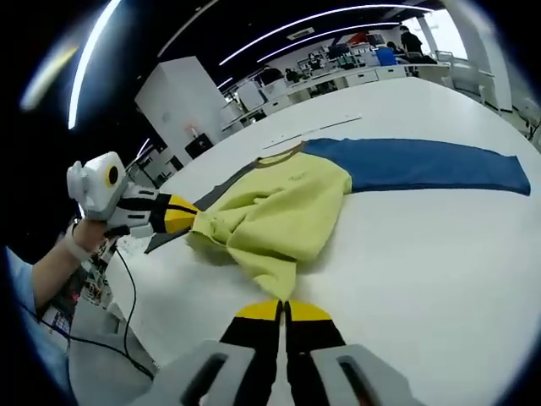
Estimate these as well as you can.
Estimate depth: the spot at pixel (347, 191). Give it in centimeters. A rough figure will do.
approximately 21 centimeters

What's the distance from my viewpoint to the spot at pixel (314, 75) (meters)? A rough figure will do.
approximately 3.94 meters

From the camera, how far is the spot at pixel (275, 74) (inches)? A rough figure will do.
approximately 120 inches

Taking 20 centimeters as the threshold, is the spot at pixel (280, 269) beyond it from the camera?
no

